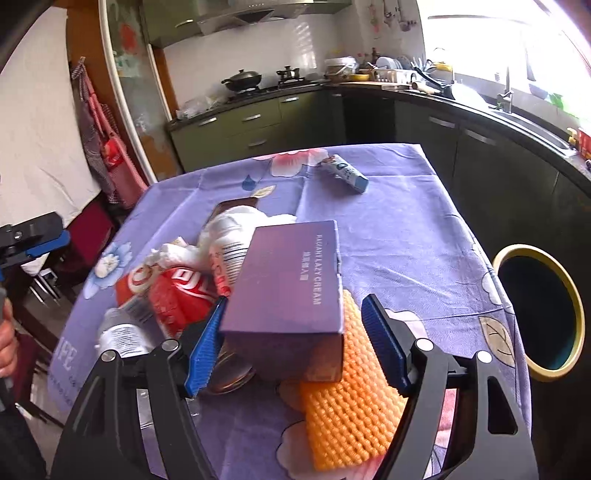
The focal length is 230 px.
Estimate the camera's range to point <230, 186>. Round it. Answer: 0.43 metres
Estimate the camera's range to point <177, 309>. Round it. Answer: 0.14 metres
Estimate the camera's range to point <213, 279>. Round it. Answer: 0.20 metres
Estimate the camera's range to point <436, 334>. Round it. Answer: 0.15 metres
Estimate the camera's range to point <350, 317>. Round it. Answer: 0.16 metres
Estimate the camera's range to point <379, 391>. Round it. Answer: 0.12 metres
